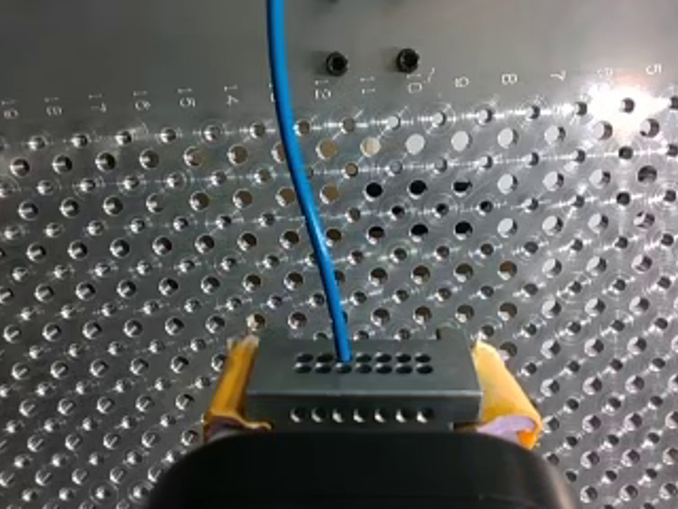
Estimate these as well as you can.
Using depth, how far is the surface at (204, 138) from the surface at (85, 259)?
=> 3.2 inches
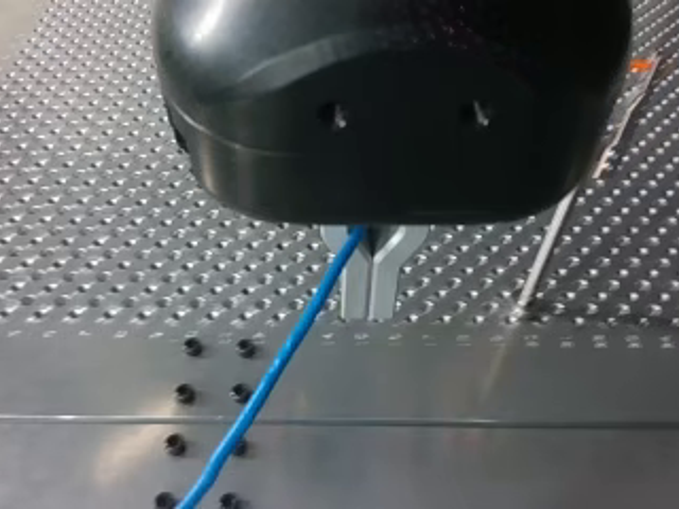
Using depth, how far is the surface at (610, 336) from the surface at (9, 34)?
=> 22.5 inches
